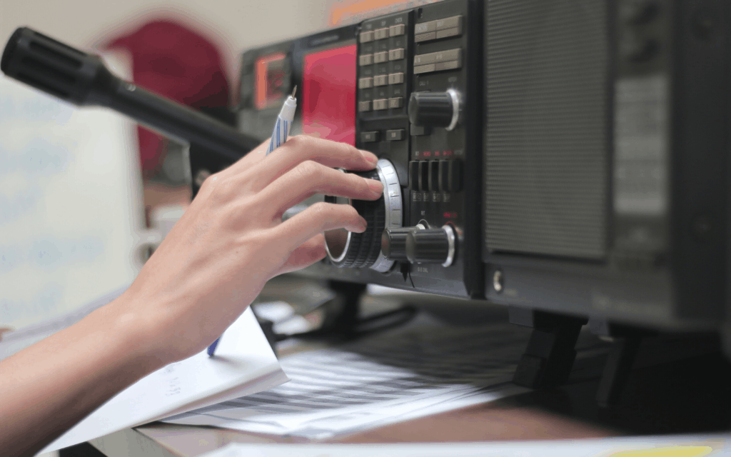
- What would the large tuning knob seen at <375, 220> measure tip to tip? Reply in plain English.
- The longest measurement of the large tuning knob seen at <375, 220> is around 0.057 meters.
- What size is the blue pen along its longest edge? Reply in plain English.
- Taking its longest dimension, the blue pen measures about 0.141 meters.
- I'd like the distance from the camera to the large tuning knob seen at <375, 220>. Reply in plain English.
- Along the camera's viewing axis, the large tuning knob seen at <375, 220> is 0.465 meters out.
